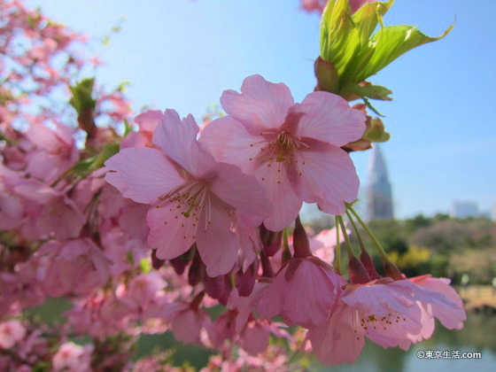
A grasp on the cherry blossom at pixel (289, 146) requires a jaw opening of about 0.03 meters.
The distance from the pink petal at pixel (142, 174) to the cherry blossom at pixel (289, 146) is 0.03 meters.
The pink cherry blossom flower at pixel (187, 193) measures 0.03 meters across.
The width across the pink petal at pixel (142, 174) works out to 0.01 meters.
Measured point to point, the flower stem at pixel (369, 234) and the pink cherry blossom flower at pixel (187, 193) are 0.06 meters apart.
